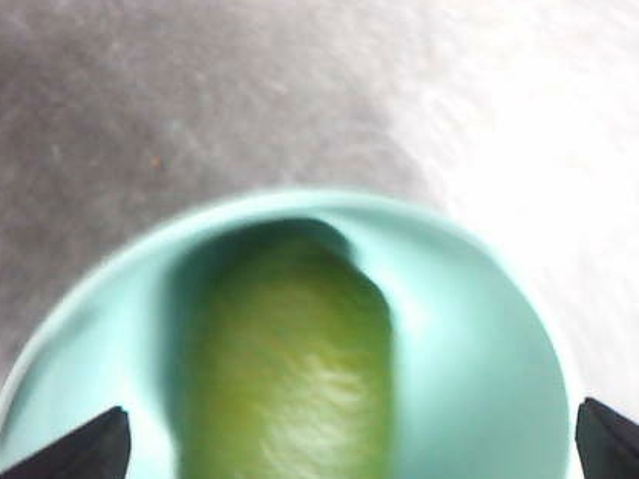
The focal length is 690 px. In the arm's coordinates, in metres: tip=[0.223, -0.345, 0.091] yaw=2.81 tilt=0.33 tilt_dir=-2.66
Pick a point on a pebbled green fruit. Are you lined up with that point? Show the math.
Pebbled green fruit: at (285, 415)
Going straight down, the gripper lands at: (336, 384)
Gap right in the image ≈ -0.012 m
Gap up in the image ≈ -0.006 m
Image right, in the arm's axes = (cos(yaw), sin(yaw)) = (cos(2.81), sin(2.81)) = (-0.946, 0.326)
Image up, in the arm's axes = (-sin(yaw), cos(yaw)) = (-0.326, -0.946)
Move = gap right · image right + gap up · image up = -0.012 · (-0.946, 0.326) + (-0.006) · (-0.326, -0.946) = (0.013, 0.002) m
Target = tip + move = (0.223, -0.345) + (0.013, 0.002) = (0.236, -0.343) m
Distance to move = √(0.013² + 0.002²) = 0.013 m
Lined up (within 0.02 m)? 0.013 < 0.02, so yes
